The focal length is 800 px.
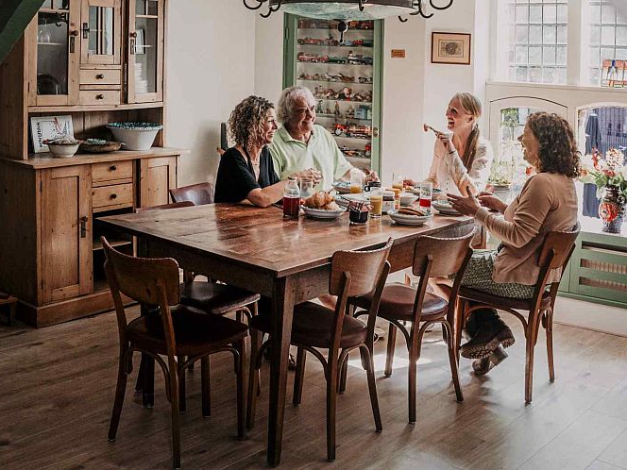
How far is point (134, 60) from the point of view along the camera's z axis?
5.36 metres

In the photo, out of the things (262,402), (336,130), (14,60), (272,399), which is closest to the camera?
(272,399)

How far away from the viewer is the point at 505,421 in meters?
3.76

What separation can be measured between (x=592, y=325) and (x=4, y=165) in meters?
3.88

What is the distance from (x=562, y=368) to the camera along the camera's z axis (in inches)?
177

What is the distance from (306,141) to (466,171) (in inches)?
39.4

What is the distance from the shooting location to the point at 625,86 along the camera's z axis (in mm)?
5398

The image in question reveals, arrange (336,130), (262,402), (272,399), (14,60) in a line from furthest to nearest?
(336,130)
(14,60)
(262,402)
(272,399)

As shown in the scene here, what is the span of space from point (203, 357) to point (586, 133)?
3.45m

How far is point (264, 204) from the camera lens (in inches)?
170

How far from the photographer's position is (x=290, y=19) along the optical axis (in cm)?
645

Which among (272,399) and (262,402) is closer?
(272,399)

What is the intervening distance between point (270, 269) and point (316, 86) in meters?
3.67

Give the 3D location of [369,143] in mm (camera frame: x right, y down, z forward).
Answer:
(442, -717, 6312)

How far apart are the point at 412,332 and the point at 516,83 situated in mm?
2828

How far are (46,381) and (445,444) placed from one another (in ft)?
6.70

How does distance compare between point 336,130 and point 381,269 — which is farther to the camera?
point 336,130

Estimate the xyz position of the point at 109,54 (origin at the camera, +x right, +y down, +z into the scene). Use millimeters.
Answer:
(-1322, -1169, 5191)

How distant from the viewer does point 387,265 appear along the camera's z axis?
342 centimetres

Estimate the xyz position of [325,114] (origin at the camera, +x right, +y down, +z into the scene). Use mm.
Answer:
(95, -967, 6445)

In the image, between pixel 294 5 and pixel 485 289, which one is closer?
pixel 294 5

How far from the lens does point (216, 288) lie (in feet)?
13.4

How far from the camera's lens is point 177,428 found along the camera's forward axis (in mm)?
3184
